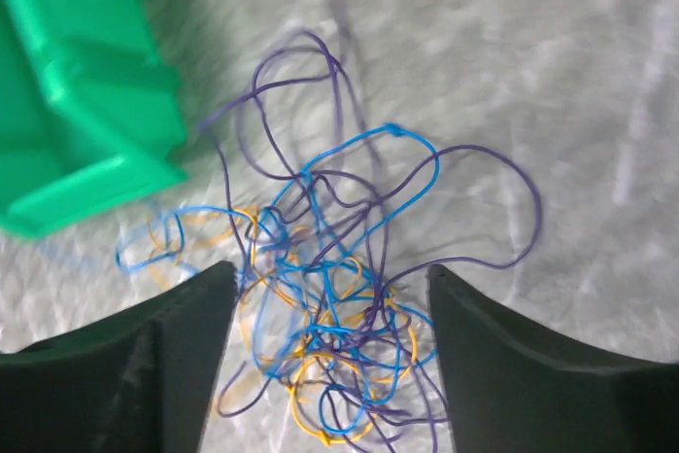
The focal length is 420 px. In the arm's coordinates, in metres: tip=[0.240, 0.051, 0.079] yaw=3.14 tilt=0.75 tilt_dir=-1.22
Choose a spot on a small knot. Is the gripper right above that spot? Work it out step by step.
Small knot: pixel (393, 127)
Spot straight below the gripper: (379, 231)
Gap right in the picture ~ 0.007 m
Gap up in the picture ~ 0.052 m
Picture right, in the arm's axes = (cos(yaw), sin(yaw)) = (cos(3.14), sin(3.14)) = (-1.000, 0.002)
Picture up, in the arm's axes = (-sin(yaw), cos(yaw)) = (-0.002, -1.000)
Move = gap right * picture right + gap up * picture up = 0.007 * (-1.000, 0.002) + 0.052 * (-0.002, -1.000) = (-0.007, -0.052) m
Goal = tip + move = (0.240, 0.051) + (-0.007, -0.052) = (0.233, -0.001) m
Distance to move = sqrt((-0.007)**2 + (-0.052)**2) = 0.052 m
Lined up (within 0.02 m)? 0.052 >= 0.02, so no
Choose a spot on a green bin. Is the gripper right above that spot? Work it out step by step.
Green bin: pixel (55, 131)
Spot straight below the gripper: (379, 231)
Gap right in the picture ~ -0.208 m
Gap up in the picture ~ 0.053 m
Picture right, in the arm's axes = (cos(yaw), sin(yaw)) = (cos(3.14), sin(3.14)) = (-1.000, 0.002)
Picture up, in the arm's axes = (-sin(yaw), cos(yaw)) = (-0.002, -1.000)
Move = gap right * picture right + gap up * picture up = -0.208 * (-1.000, 0.002) + 0.053 * (-0.002, -1.000) = (0.208, -0.053) m
Goal = tip + move = (0.240, 0.051) + (0.208, -0.053) = (0.448, -0.002) m
Distance to move = sqrt(0.208**2 + (-0.053)**2) = 0.215 m
Lined up (within 0.02 m)? 0.215 >= 0.02, so no
